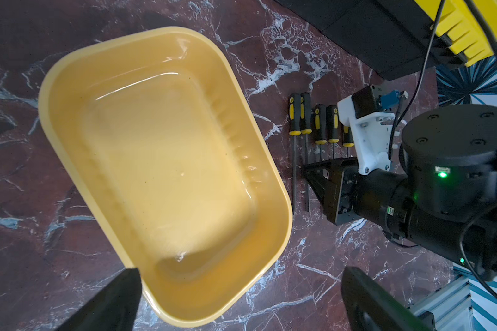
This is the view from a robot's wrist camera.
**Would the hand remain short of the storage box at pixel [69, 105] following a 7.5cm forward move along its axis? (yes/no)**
Yes.

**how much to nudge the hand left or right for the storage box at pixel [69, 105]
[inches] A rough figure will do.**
left: 6

